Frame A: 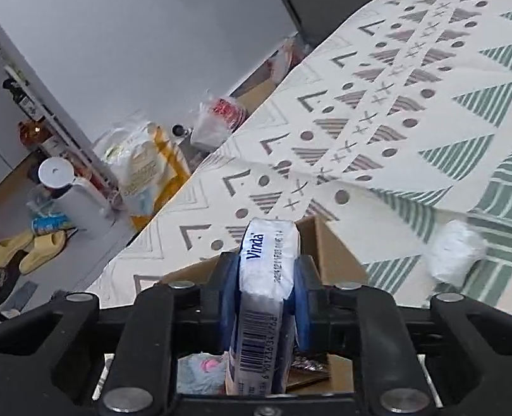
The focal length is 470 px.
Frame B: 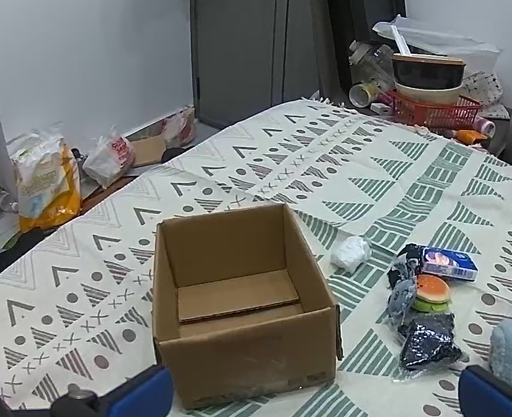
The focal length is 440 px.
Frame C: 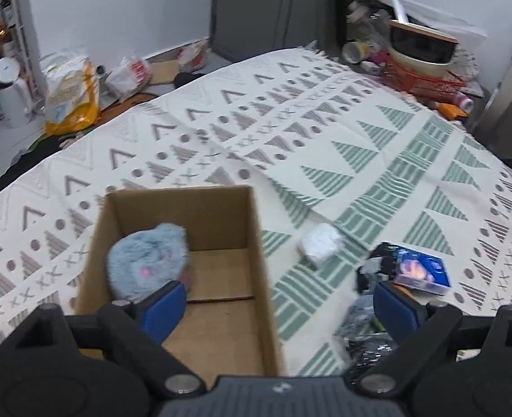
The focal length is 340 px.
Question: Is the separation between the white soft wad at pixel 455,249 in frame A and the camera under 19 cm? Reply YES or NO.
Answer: NO

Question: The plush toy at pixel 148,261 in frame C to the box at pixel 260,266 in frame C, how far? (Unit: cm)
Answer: 10 cm

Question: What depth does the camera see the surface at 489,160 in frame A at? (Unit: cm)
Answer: 39 cm

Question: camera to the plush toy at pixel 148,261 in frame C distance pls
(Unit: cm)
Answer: 30 cm

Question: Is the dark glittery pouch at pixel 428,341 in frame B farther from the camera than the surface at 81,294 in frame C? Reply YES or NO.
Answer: YES

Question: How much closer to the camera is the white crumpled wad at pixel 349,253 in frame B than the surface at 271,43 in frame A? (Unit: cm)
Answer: 121 cm

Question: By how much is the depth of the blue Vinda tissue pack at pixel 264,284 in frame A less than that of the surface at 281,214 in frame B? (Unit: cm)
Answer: 40 cm

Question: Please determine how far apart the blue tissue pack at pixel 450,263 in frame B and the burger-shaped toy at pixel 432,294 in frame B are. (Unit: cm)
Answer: 6 cm

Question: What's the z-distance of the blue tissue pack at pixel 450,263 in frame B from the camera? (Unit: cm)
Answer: 49 cm

